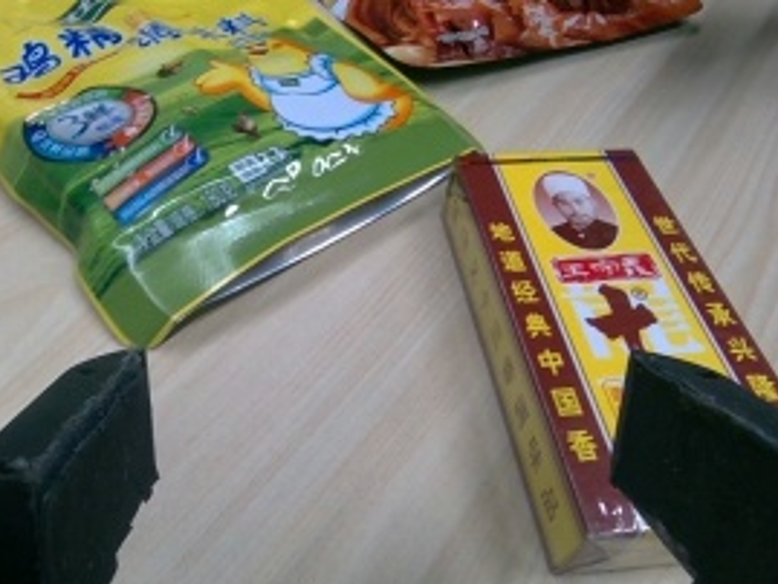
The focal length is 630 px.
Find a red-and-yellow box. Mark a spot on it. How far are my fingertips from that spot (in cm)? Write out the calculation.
Where the fingertips would meet: pixel (383, 388), depth ≈ 11.4 cm
Red-and-yellow box: pixel (588, 278), depth ≈ 16.1 cm
Ahead = object depth − fingertip depth = 16.1 − 11.4 = 4.7 cm
Right of the fingertips ≈ 5.7 cm
Down from the fingertips ≈ -2.5 cm
Total distance = √(ahead² + right² + down²) = √(4.7² + 5.7² + (-2.5)²) = 7.8 cm
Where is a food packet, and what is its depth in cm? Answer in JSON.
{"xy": [203, 134], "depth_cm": 19.4}
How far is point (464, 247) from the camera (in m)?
0.186
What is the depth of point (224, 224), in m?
0.178
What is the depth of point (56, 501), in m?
0.064
